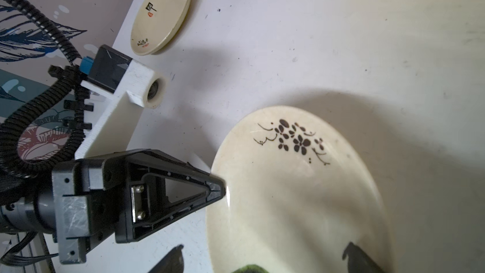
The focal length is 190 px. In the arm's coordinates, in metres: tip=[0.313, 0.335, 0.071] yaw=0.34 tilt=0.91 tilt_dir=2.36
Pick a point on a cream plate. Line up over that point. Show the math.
Cream plate: pixel (300, 204)
Spot straight below the gripper: (299, 245)
Offset right in the image ≈ 0.004 m
Offset up in the image ≈ 0.025 m
Image right, in the arm's axes = (cos(yaw), sin(yaw)) = (cos(0.34), sin(0.34)) = (0.943, 0.333)
Image up, in the arm's axes = (-sin(yaw), cos(yaw)) = (-0.333, 0.943)
Move = offset right * image right + offset up * image up = 0.004 * (0.943, 0.333) + 0.025 * (-0.333, 0.943) = (-0.005, 0.025) m
Goal = tip + move = (0.313, 0.335) + (-0.005, 0.025) = (0.308, 0.360) m
Length of the move = sqrt((-0.005)^2 + 0.025^2) = 0.025 m
Lined up before moving (within 0.02 m)? 0.025 >= 0.02, so no
